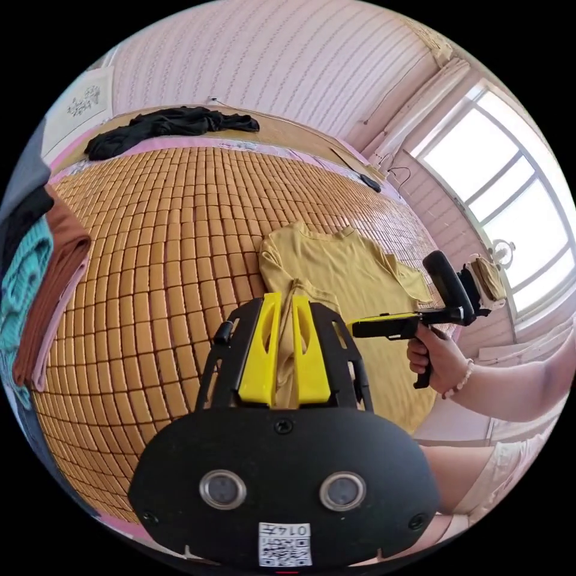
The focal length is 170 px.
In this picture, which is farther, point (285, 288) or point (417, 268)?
point (417, 268)

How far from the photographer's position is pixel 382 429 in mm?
43

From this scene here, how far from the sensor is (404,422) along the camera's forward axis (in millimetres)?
283

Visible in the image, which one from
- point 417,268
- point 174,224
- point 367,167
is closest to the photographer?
point 174,224

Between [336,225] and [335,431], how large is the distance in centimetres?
52.6

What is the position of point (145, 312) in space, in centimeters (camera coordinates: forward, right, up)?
(19.6, -21.4, -2.9)

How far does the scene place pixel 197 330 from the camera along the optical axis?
22.1 cm

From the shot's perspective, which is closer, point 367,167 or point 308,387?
point 308,387

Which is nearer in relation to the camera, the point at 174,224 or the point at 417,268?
the point at 174,224

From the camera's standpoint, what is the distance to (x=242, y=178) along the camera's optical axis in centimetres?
42.1

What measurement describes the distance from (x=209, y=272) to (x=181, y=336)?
0.373 feet

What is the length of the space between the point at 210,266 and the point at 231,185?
0.263m

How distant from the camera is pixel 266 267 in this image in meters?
0.299

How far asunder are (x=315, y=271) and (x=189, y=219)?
0.949 feet

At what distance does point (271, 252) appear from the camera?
0.317 metres

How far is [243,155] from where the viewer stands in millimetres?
487

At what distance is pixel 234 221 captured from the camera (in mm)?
330

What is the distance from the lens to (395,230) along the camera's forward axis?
2.368 feet

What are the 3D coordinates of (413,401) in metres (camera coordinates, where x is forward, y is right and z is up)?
(0.320, 0.330, -0.288)

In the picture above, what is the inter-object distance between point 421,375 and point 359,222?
1.758 feet

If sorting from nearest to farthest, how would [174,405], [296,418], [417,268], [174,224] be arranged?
[296,418]
[174,405]
[174,224]
[417,268]

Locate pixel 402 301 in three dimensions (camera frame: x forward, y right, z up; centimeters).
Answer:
(46.2, 35.7, -2.5)

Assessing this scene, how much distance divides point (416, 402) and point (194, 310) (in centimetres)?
56.8
